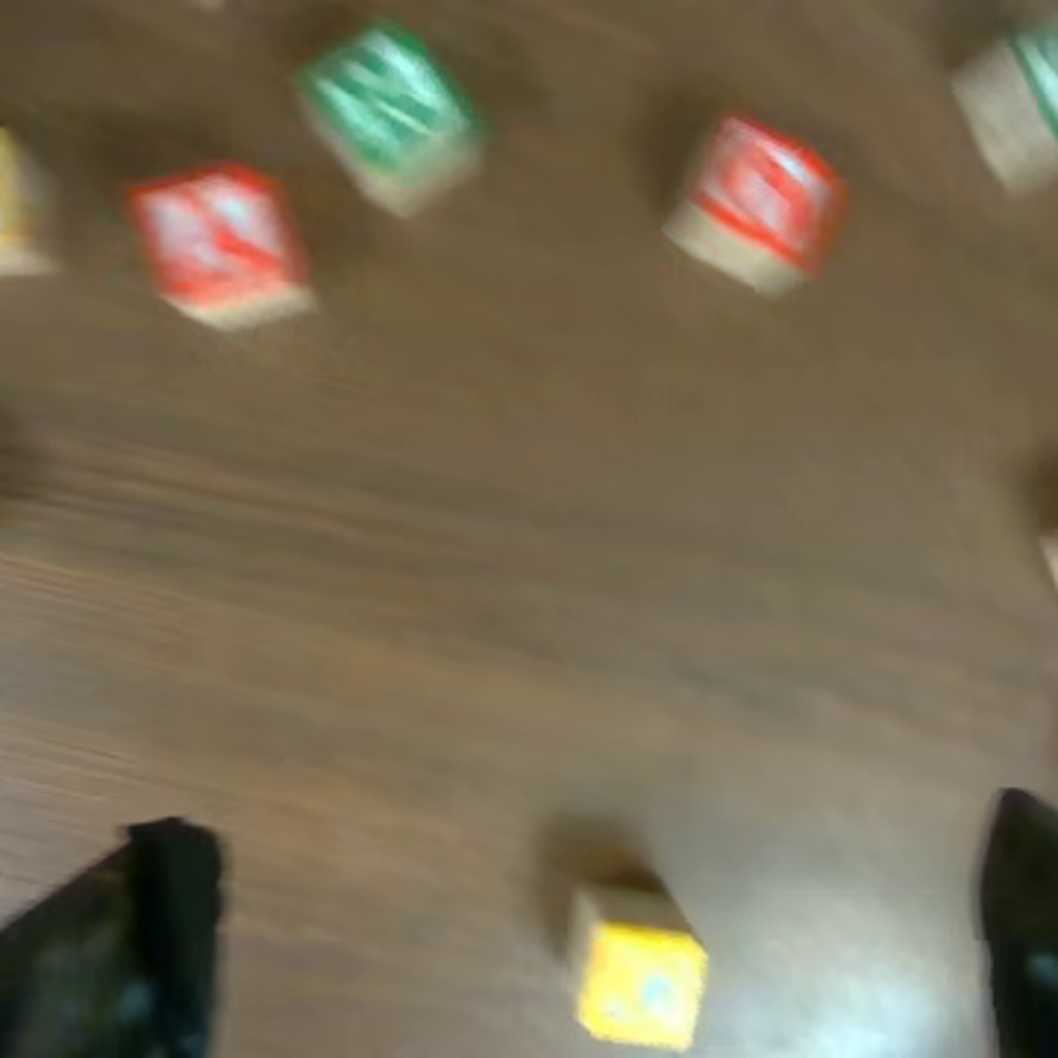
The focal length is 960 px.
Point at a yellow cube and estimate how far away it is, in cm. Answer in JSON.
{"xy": [642, 959], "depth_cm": 26.7}
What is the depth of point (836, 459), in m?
0.303
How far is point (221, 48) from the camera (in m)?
0.272
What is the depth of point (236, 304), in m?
0.256
